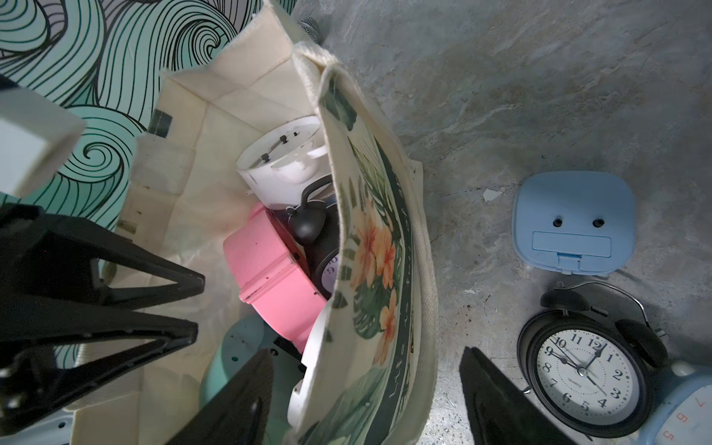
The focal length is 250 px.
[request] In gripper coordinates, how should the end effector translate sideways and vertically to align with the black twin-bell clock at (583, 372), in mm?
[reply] Move the gripper 194 millimetres to the right and 123 millimetres down.
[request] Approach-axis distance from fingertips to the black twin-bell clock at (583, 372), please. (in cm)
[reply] About 8.0 centimetres.
